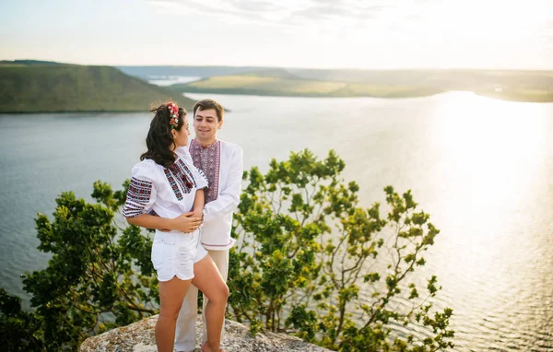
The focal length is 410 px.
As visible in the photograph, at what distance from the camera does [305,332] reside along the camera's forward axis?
6539 mm

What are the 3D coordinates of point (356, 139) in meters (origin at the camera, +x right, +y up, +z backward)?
(10.43, 4.76, -53.56)

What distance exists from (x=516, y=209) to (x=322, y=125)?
42.5 metres

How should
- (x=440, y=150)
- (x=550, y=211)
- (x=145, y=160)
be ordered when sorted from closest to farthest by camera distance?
(x=145, y=160) → (x=550, y=211) → (x=440, y=150)

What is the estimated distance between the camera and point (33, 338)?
8320mm

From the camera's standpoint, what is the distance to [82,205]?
6941mm

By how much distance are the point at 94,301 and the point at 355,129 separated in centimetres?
5890

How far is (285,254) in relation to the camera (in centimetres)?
625

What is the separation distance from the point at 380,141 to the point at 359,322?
131 ft

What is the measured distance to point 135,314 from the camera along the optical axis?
7672mm

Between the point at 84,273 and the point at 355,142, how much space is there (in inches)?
1840

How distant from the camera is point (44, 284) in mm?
6887

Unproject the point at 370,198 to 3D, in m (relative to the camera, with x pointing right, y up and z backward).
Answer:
(6.33, -1.53, -27.70)

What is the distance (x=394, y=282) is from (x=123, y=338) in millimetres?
5193

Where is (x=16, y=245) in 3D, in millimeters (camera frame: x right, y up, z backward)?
(-12718, -3399, -20000)

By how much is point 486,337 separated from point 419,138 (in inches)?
1784

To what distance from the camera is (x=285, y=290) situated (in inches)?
217

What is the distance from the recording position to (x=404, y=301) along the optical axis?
15.6 m

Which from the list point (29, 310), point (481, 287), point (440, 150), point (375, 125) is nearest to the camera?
point (29, 310)

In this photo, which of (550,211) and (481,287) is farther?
(550,211)

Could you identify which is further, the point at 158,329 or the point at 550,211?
the point at 550,211

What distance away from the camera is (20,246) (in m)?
19.9

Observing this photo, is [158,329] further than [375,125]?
No
